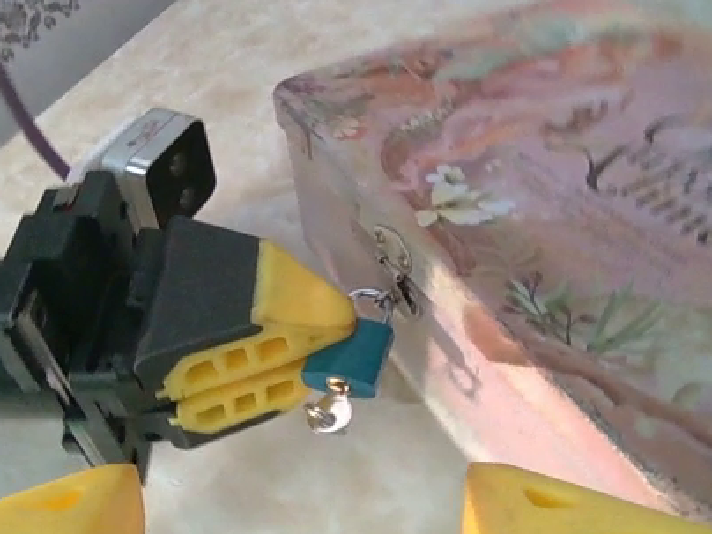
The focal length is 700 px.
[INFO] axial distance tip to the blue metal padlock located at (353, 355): 114 millimeters
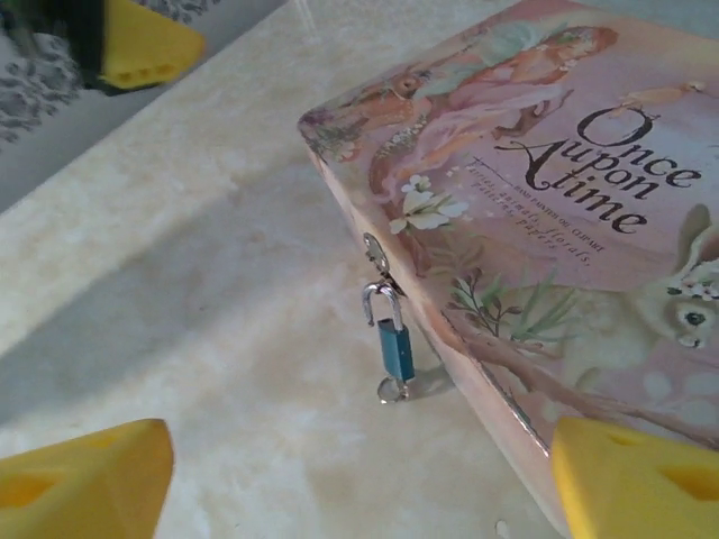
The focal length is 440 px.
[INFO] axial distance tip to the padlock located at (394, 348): 106 millimeters
